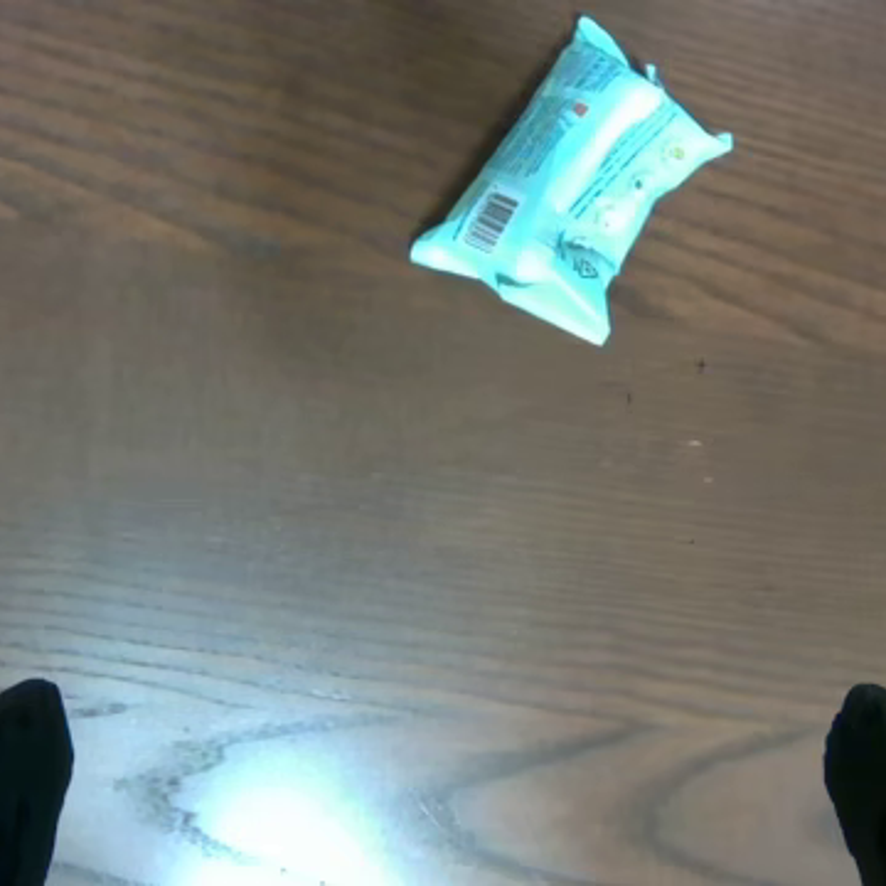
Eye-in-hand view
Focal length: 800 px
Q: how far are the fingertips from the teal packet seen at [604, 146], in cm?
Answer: 27.8 centimeters.
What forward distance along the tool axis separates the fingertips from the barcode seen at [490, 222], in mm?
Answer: 244 millimeters.
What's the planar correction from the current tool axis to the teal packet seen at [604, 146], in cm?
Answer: Right: 6.4 centimeters; up: 3.9 centimeters.
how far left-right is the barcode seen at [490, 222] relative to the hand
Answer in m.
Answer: Right: 0.018 meters.
